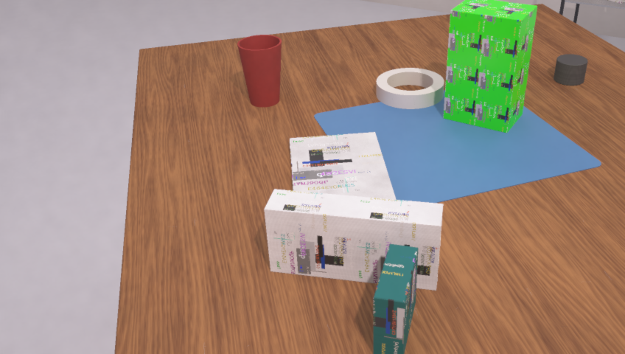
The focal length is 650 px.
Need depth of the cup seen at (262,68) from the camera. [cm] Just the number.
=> 101.7
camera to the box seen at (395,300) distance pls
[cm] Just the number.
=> 56.0
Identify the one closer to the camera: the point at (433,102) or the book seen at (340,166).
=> book seen at (340,166)
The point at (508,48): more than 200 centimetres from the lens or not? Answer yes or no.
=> No.
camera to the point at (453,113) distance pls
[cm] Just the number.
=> 98.1
